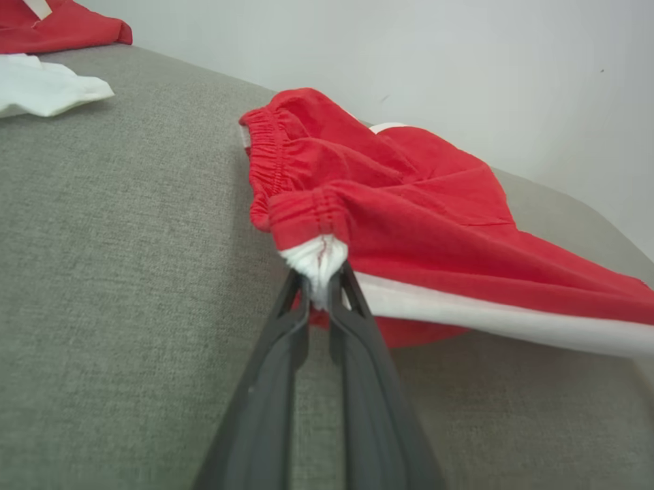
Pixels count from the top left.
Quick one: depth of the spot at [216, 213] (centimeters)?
18.7 cm.

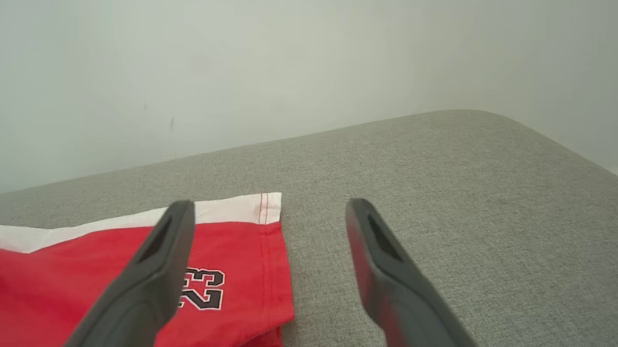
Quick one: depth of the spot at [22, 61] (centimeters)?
53.5 cm.

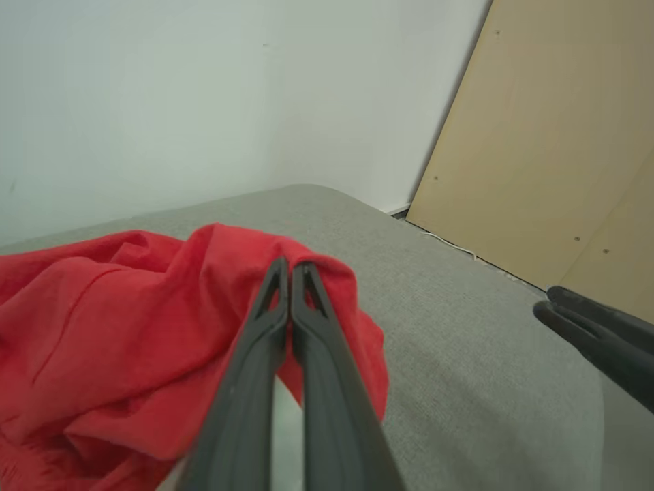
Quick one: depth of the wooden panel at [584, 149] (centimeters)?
98.5 cm.

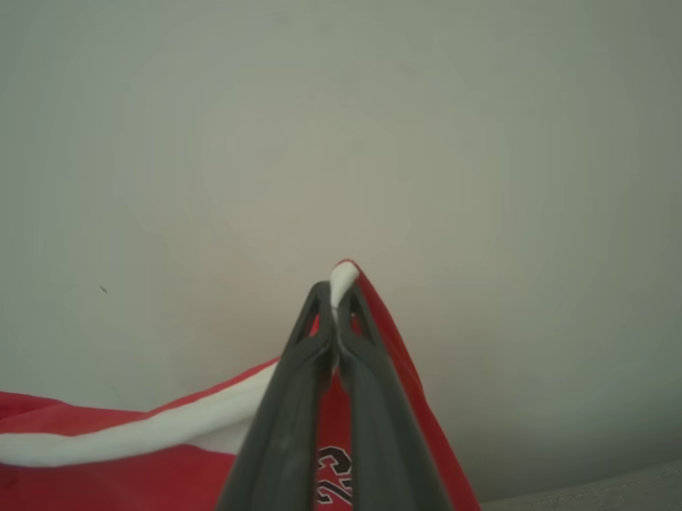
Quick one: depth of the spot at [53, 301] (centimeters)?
36.5 cm.

